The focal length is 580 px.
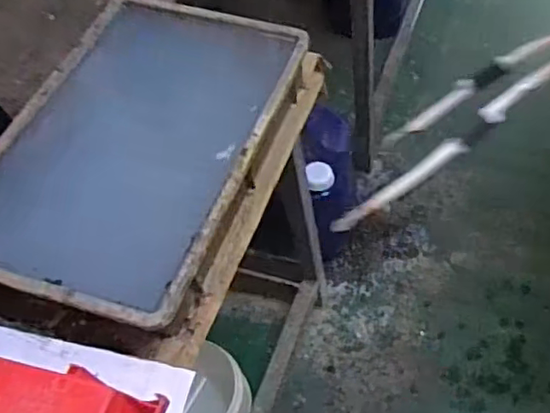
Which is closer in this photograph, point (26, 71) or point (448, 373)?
point (26, 71)

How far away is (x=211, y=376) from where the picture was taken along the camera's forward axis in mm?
1162

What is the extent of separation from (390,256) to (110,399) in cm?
109.6

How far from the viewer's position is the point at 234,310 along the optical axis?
1.49 meters

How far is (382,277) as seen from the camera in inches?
58.69

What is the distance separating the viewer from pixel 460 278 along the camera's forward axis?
1.46 m

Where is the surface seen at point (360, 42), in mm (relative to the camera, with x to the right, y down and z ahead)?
(192, -360, 1263)

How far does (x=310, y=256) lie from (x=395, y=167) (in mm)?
488

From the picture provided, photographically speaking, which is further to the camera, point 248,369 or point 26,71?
point 248,369

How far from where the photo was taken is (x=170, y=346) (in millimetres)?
658

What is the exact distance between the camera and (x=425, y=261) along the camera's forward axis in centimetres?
148.5

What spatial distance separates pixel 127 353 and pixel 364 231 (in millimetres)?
953

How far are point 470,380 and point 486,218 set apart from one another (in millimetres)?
450

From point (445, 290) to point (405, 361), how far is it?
0.717ft

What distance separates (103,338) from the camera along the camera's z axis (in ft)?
2.24

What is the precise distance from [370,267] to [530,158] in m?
0.54

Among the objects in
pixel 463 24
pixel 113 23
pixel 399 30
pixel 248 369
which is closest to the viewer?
pixel 113 23

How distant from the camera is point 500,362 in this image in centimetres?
131.8

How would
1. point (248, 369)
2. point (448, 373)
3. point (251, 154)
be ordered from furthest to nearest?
point (248, 369) > point (448, 373) > point (251, 154)

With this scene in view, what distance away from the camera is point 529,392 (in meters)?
1.25

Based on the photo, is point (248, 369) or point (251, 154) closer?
point (251, 154)

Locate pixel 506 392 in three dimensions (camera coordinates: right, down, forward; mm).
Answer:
(537, 431, 1264)

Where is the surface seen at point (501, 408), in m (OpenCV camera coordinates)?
(0.519, 0.463, 1.250)
